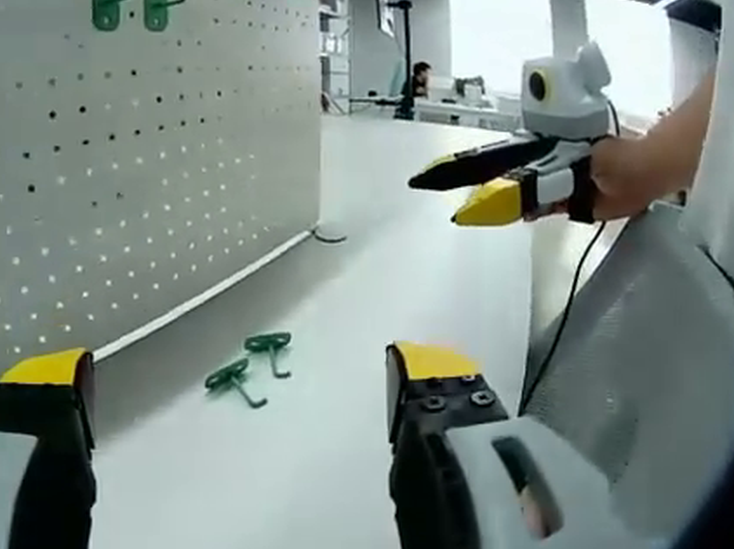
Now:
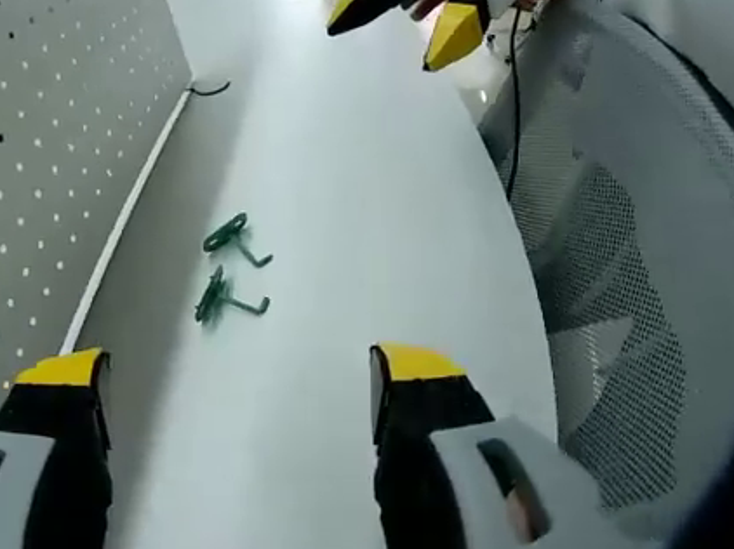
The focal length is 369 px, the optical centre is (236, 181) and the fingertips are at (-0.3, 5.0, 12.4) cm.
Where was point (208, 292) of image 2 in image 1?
[225, 371]
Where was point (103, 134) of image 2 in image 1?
[218, 229]
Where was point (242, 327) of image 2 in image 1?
[237, 410]
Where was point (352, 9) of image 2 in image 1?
[434, 171]
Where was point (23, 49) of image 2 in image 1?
[186, 137]
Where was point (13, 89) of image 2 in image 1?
[165, 161]
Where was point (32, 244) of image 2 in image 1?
[102, 278]
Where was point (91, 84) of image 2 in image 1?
[228, 187]
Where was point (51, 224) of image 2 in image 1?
[124, 276]
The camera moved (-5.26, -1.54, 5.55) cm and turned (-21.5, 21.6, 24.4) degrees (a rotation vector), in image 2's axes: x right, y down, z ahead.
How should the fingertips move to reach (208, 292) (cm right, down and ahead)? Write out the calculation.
Match in image 1: (225, 371)
Lens distortion: too large to triangulate
Estimated depth ≈ 24.9 cm
Right of the camera ≈ -1.9 cm
Down from the camera ≈ 7.8 cm
From the fingertips = (right, down, depth) - fingertips = (-1.9, 7.8, 24.9) - (-0.3, 5.0, 12.4) = (-1.6, 2.8, 12.5) cm
Between the fingers? no
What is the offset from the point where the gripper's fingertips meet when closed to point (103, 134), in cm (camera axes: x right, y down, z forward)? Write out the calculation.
Match in image 1: (218, 229)
Lens distortion: too large to triangulate
Estimated depth ≈ 31.6 cm
Right of the camera ≈ -12.0 cm
Down from the camera ≈ -4.2 cm
From the fingertips = (right, down, depth) - fingertips = (-12.0, -4.2, 31.6) - (-0.3, 5.0, 12.4) = (-11.7, -9.2, 19.2) cm
Between the fingers? no
